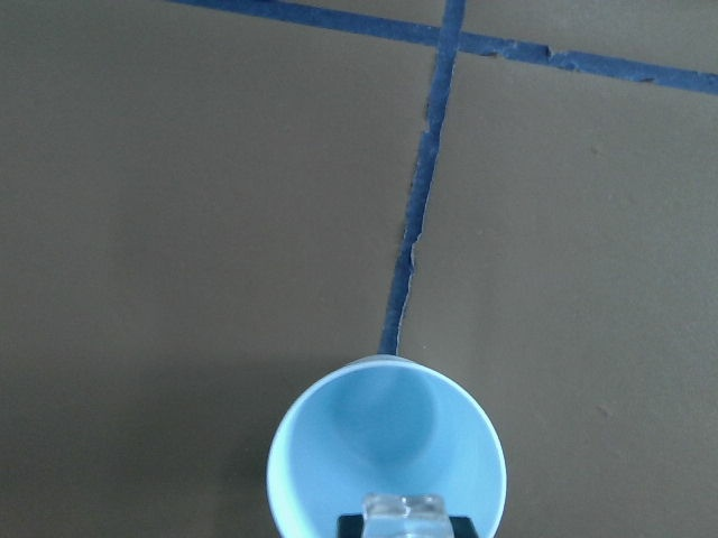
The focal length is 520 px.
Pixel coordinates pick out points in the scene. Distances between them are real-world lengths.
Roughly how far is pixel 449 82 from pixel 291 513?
7.95 inches

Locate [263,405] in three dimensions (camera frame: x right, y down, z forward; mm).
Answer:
(-47, 67, 252)

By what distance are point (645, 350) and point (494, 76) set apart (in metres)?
0.150

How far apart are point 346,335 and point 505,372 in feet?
0.257

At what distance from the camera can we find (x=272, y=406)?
9.93 inches

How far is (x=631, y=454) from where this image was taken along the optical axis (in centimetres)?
24.5

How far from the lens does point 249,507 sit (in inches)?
9.89

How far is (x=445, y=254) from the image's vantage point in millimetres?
251

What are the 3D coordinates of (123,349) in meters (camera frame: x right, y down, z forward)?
(-0.117, 0.040, 0.256)

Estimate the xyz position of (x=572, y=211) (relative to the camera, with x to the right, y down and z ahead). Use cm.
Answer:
(10.2, -2.7, 24.9)

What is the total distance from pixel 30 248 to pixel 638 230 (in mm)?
298

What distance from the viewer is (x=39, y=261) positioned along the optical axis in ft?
0.848

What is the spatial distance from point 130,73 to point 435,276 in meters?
0.182

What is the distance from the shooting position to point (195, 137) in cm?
25.7

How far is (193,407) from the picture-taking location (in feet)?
0.832

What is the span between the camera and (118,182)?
25.8cm

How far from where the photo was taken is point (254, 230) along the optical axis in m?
0.255

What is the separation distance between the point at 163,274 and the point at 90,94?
9.8cm
